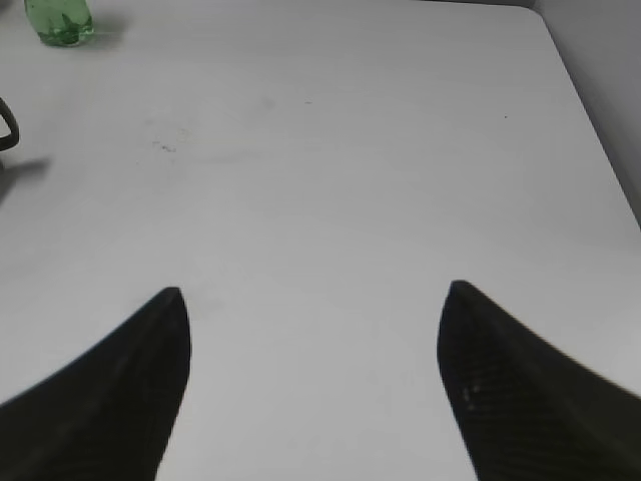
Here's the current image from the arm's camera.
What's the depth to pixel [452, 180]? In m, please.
roughly 0.433 metres
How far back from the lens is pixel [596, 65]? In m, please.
roughly 0.517 metres
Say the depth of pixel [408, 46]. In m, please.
roughly 0.560 metres
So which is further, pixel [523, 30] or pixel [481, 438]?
pixel [523, 30]
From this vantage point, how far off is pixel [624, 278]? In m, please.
roughly 0.377 metres
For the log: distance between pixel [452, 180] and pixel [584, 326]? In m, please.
roughly 0.155 metres
